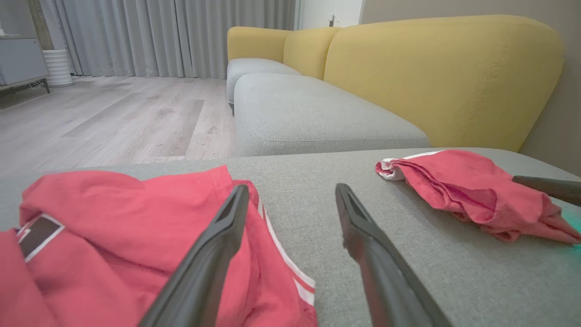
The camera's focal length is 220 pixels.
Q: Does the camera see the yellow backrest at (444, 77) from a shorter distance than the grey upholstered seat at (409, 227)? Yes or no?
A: no
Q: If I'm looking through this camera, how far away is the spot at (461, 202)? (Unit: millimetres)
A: Close to 206 mm.
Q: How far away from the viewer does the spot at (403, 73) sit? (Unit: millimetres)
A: About 819 mm.
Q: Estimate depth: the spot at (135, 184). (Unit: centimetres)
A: Approximately 20.7 cm.
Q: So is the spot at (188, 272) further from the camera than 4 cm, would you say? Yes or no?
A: yes
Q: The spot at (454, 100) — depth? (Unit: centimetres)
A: It's about 63.5 cm away.
